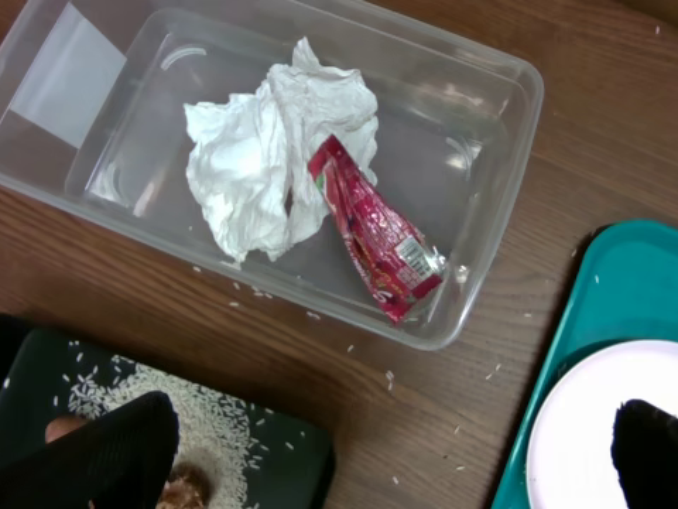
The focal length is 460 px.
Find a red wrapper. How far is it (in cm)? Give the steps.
Position in the image: (397, 263)
Opposite edges: (314, 154), (421, 298)
Apparent span = √((421 − 314)² + (298 − 154)²) = 179 px
True span ≈ 13.2 cm
Distance from the camera = focal length × true span / apparent span = 460 × 13.2 / 179 = 33.9 cm
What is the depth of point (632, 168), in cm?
38.1
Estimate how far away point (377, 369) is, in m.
0.352
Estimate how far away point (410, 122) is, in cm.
38.3
